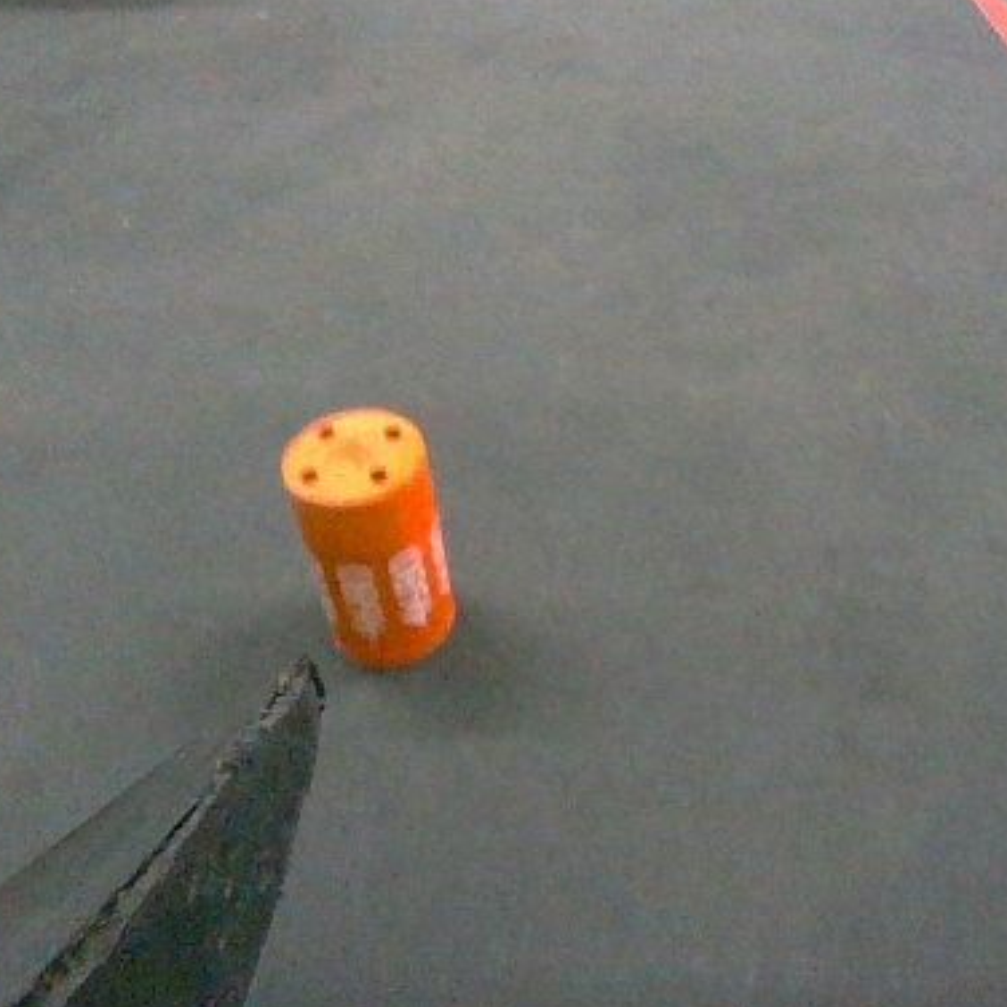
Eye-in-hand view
grip width for the orange cap at [365, 536]: 0.042 meters
est. length of the orange cap at [365, 536]: 0.092 meters
the orange cap at [365, 536] camera distance: 0.336 meters
